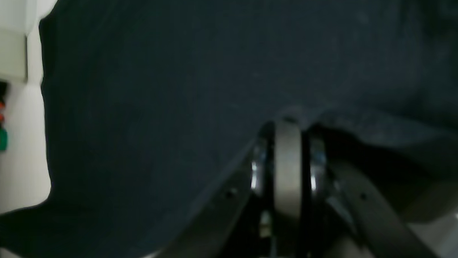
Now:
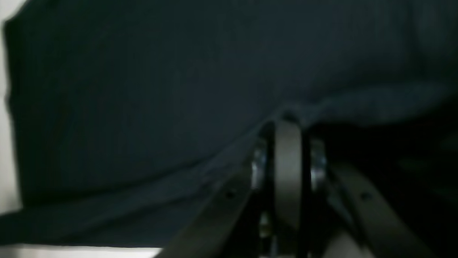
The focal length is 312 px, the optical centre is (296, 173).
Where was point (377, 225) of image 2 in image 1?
on the gripper
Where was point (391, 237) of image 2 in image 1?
on the gripper
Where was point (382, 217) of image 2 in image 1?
on the gripper
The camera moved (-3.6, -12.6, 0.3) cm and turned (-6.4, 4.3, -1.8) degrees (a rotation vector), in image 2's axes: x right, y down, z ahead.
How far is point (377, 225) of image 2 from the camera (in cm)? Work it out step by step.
In image 1: it moves with the camera, so can't triangulate
Depth by eye: about 7.3 cm
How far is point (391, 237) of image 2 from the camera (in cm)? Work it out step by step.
In image 1: it moves with the camera, so can't triangulate
Depth by eye: about 6.9 cm
